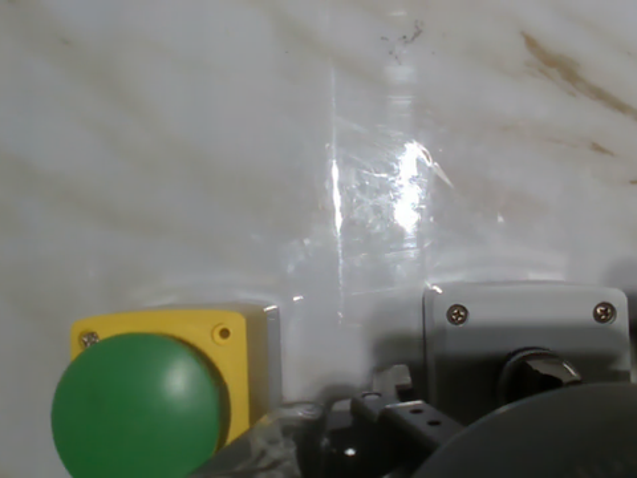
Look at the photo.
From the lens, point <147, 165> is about 0.310 m away.
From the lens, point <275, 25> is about 0.305 m away.
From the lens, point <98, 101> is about 0.314 m away.
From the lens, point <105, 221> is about 0.311 m away.
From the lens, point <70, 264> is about 0.312 m away.
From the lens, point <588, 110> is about 0.285 m away.
